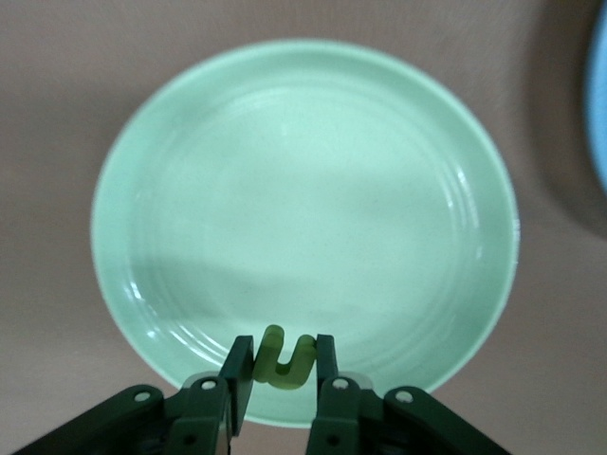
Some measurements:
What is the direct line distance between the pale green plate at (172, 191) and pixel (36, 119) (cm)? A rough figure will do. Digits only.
7
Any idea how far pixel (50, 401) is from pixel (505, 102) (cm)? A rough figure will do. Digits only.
32
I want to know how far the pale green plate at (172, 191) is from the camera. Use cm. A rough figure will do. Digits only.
18
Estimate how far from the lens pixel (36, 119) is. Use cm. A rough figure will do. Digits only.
18
